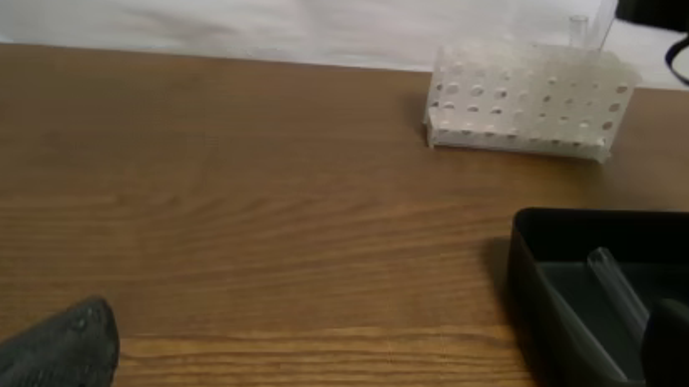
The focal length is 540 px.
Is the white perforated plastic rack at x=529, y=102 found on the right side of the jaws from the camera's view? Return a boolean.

true

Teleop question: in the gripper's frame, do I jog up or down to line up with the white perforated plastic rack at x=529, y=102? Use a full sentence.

In gripper coordinates, pointing straight at the white perforated plastic rack at x=529, y=102 requires the gripper to move down.

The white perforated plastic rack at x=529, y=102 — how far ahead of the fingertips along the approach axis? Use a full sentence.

Projected onto the approach axis, the distance from the fingertips to the white perforated plastic rack at x=529, y=102 comes to 39 centimetres.

